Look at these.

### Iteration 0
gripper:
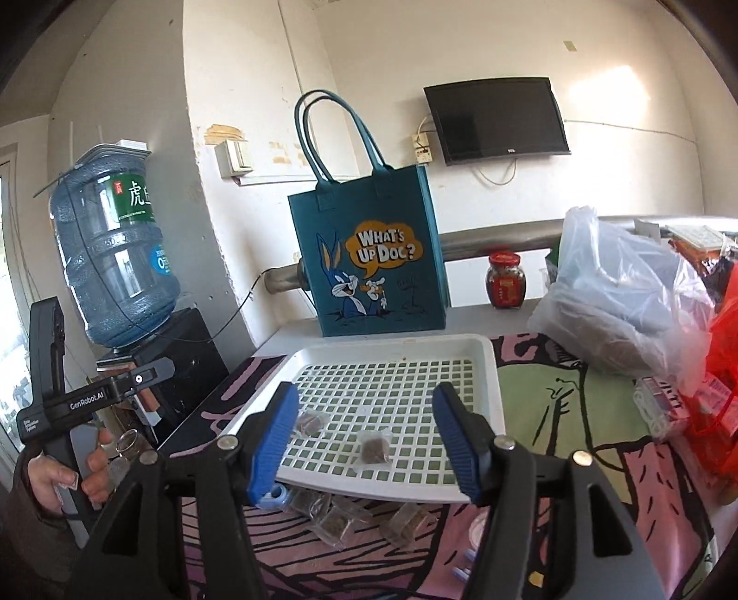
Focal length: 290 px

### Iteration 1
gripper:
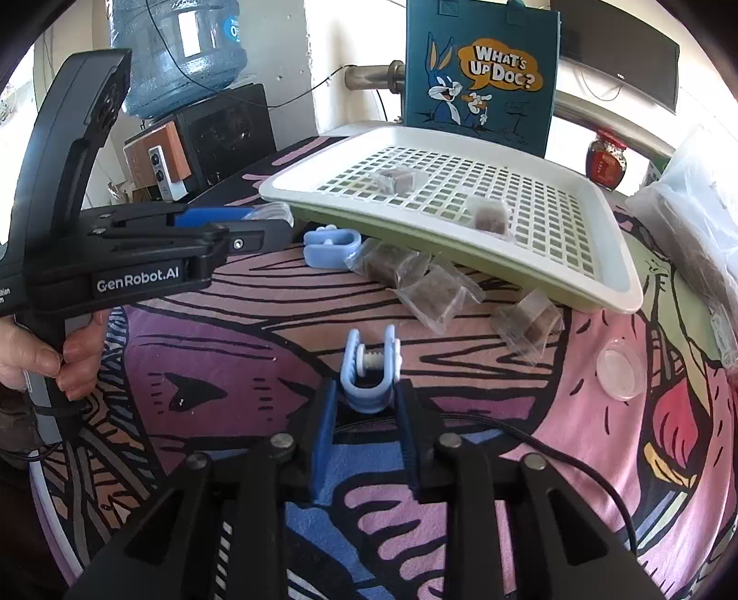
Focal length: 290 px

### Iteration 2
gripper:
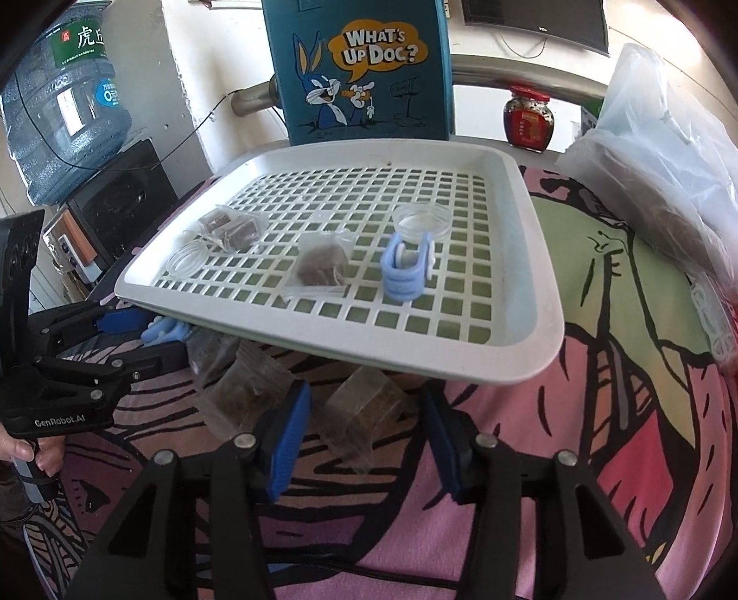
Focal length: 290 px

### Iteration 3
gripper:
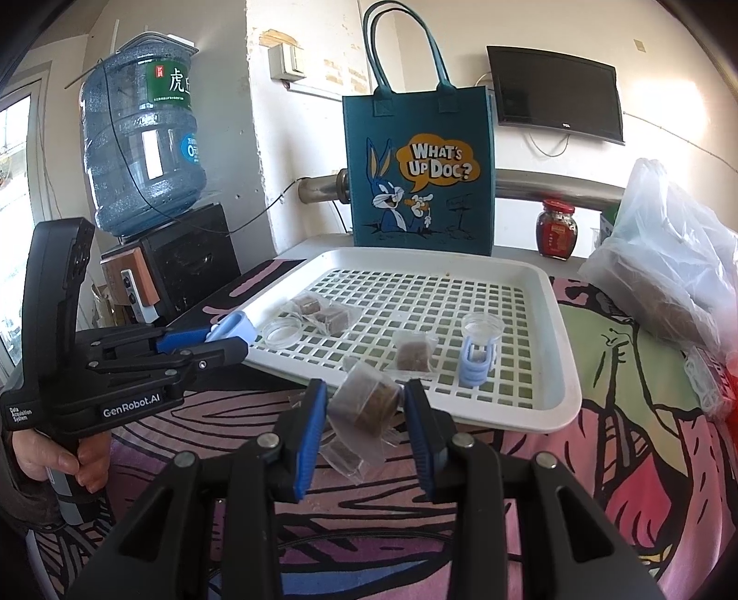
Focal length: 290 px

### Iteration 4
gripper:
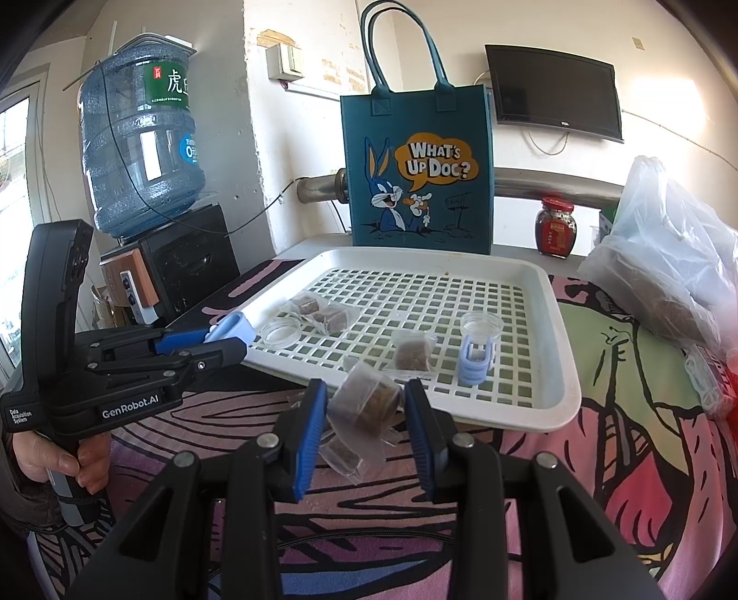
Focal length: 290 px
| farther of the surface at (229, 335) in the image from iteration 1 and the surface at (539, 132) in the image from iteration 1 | the surface at (539, 132) in the image from iteration 1 |
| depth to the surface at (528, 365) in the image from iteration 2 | 3.6 inches |
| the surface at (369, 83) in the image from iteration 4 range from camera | 34.8 inches |
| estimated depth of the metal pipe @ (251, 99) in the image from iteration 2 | 17.0 inches |
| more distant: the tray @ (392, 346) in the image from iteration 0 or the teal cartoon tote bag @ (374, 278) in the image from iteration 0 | the teal cartoon tote bag |
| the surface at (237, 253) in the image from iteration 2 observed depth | 8.1 inches |
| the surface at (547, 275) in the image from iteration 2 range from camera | 4.6 inches |
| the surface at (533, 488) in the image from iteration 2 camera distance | 2.3 inches |
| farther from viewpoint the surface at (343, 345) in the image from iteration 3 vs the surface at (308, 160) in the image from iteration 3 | the surface at (308, 160) in the image from iteration 3 |
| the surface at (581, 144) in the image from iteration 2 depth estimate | 9.0 inches |
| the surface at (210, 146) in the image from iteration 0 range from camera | 20.1 inches |
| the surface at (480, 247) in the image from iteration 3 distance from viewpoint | 17.4 inches |
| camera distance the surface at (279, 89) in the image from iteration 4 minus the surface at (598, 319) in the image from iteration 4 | 9.4 inches |
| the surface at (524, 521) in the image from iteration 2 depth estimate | 3.0 inches |
